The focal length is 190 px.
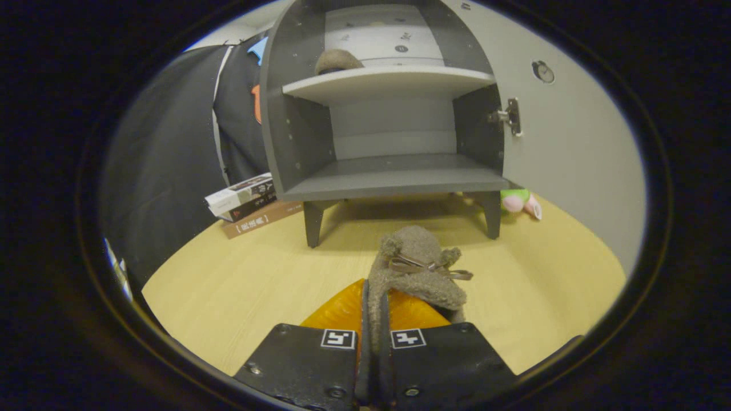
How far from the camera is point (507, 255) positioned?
0.681 ft

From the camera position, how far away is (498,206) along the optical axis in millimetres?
229

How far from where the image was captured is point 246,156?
701 mm

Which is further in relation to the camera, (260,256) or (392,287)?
(260,256)

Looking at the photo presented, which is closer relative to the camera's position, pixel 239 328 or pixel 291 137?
pixel 239 328

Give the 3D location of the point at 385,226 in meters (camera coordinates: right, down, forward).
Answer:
(0.025, 0.027, 0.332)

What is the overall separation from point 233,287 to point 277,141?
0.847 ft

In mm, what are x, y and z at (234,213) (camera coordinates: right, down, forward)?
(-331, 1, 367)

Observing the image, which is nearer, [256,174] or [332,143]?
[332,143]

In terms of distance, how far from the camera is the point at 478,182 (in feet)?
0.64

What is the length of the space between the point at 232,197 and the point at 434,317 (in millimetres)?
472

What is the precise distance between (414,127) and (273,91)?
339 mm

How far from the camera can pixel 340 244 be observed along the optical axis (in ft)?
0.98

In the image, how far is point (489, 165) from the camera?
0.859 feet

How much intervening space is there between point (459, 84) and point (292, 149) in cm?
30.1

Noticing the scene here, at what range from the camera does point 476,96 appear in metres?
0.23

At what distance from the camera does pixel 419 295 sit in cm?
10.8
